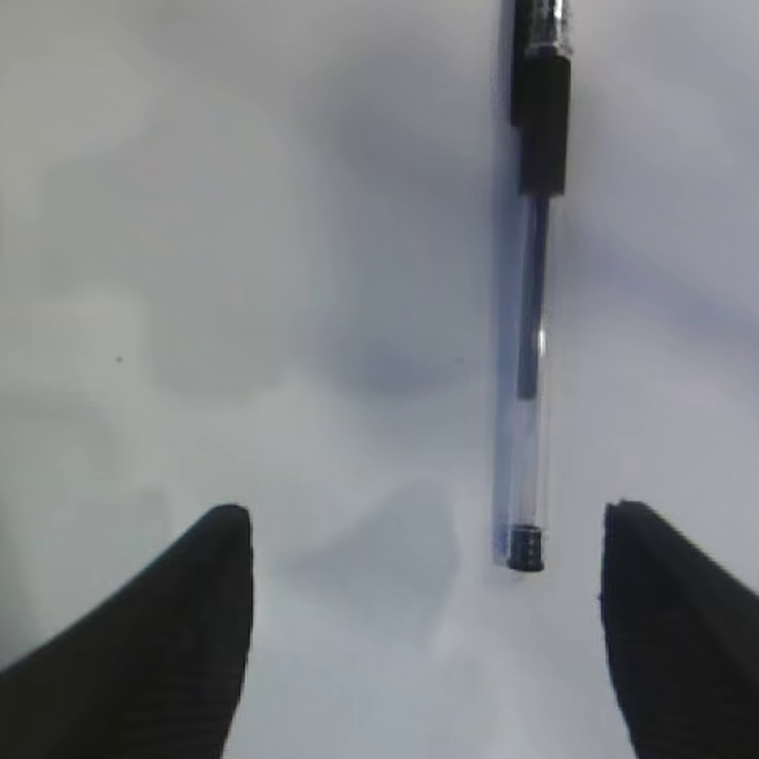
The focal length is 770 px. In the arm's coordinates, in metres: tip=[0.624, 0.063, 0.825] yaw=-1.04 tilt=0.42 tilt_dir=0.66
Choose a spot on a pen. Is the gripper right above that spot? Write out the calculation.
Pen: at (541, 67)
Going straight down, the gripper lands at: (439, 506)
Offset right in the picture ~ 0.023 m
Offset up in the picture ~ 0.098 m
Picture right, in the arm's axes = (cos(yaw), sin(yaw)) = (cos(-1.04), sin(-1.04)) = (0.506, -0.862)
Picture up, in the arm's axes = (-sin(yaw), cos(yaw)) = (0.862, 0.506)
Move = offset right * picture right + offset up * picture up = 0.023 * (0.506, -0.862) + 0.098 * (0.862, 0.506) = (0.096, 0.030) m
Goal = tip + move = (0.624, 0.063) + (0.096, 0.030) = (0.720, 0.093) m
Distance to move = sqrt(0.096**2 + 0.030**2) = 0.101 m
Lined up (within 0.02 m)? 0.101 >= 0.02, so no
